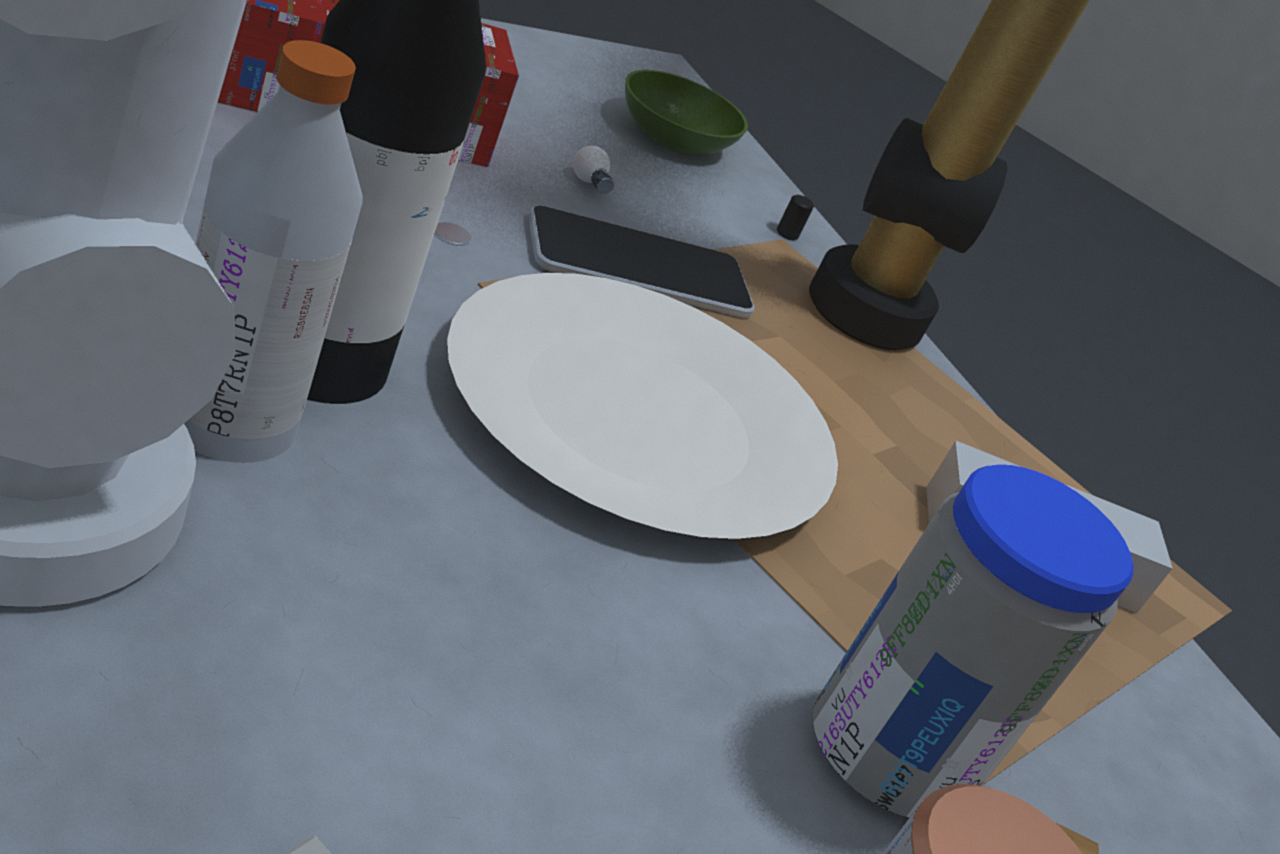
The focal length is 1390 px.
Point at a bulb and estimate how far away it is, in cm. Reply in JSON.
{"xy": [594, 168], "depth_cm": 101.2}
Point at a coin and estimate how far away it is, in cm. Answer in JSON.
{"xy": [452, 234], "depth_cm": 89.7}
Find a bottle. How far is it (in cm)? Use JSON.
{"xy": [278, 251], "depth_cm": 59.2}
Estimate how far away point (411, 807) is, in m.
0.541
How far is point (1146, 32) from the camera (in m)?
3.588
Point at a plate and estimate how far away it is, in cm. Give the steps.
Location: (642, 405)
Edges: (451, 323), (833, 487)
Size in the image = √((833 - 451)² + (487 - 323)²) = 416 px
Physical size ≈ 23.6 cm
Depth = focal length · physical size / size in the image = 1390 · 23.6 / 416 = 78.9 cm
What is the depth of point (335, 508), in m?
0.659
